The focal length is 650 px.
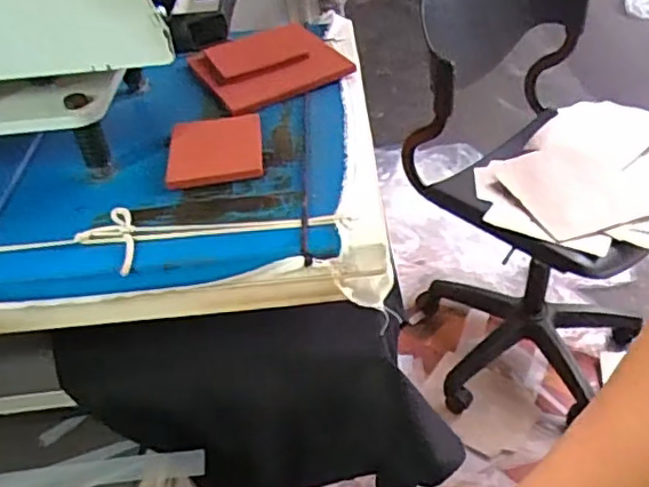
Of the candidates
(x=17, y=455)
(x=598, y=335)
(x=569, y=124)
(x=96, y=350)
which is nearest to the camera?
(x=96, y=350)

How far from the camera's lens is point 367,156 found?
54.2 centimetres

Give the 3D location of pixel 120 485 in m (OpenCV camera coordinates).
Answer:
(-0.173, 0.206, 0.566)

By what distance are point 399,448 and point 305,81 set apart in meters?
0.355

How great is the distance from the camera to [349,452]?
2.009 feet

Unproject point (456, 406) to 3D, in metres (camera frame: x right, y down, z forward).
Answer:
(0.289, 0.356, 1.415)

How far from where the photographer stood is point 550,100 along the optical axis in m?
2.577

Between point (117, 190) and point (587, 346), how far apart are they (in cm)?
135.1

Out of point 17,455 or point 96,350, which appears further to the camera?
point 17,455

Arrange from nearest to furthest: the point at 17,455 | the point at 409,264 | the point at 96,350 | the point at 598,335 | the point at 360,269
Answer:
the point at 360,269
the point at 96,350
the point at 17,455
the point at 598,335
the point at 409,264

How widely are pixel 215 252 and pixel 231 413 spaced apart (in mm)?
180

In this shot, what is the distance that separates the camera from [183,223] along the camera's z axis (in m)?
0.488

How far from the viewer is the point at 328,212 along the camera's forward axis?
0.484 meters

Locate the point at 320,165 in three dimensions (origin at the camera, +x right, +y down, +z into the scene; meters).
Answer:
(-0.003, -0.064, 0.532)

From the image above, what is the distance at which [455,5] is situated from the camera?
3.754 feet

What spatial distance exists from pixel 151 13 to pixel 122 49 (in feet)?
0.117

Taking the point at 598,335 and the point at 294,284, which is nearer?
the point at 294,284

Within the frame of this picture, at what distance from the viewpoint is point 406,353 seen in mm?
1544

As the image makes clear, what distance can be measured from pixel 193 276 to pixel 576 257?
2.635ft

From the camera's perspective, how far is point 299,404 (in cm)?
57.2

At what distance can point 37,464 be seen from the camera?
603 millimetres

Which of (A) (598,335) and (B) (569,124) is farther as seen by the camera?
(A) (598,335)
